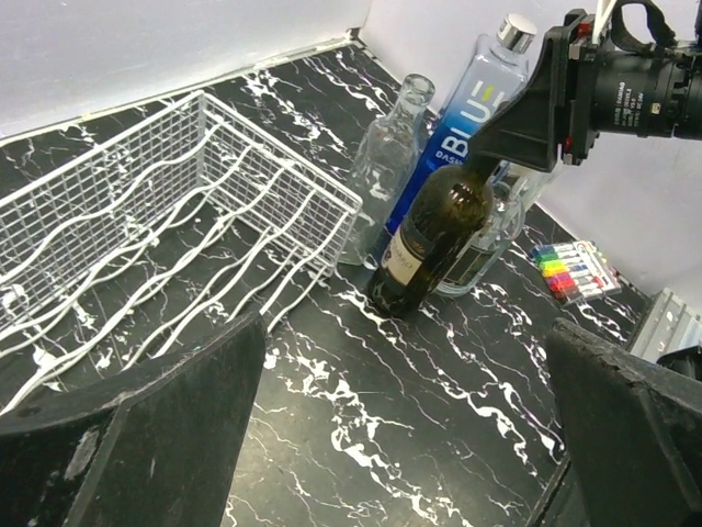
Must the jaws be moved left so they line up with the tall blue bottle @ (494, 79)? No
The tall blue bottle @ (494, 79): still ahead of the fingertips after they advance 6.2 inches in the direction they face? Yes
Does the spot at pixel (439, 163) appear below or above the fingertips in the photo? Above
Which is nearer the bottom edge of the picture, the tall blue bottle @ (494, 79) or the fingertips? The fingertips
